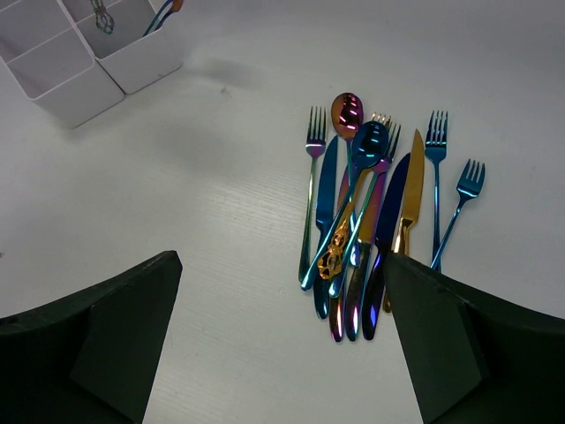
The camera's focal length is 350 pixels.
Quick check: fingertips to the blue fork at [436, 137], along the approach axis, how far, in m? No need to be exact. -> 0.25
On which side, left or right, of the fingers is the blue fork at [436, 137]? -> right
